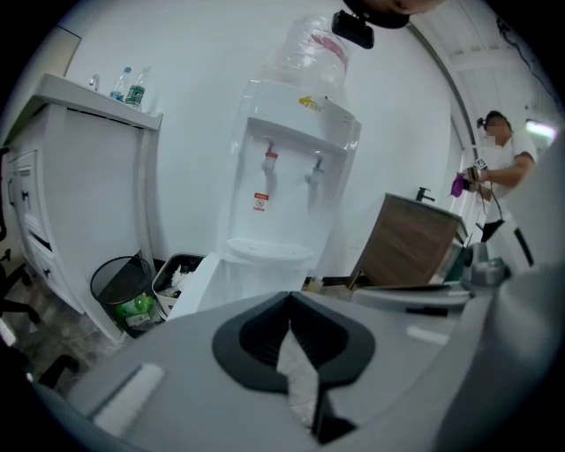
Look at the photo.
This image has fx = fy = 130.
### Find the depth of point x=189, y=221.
~505mm

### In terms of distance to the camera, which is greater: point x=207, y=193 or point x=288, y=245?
point x=207, y=193

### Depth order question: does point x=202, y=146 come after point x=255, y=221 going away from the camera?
yes

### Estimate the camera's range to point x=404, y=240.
~563mm

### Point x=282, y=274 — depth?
~411mm

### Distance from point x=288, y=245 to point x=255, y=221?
~116mm

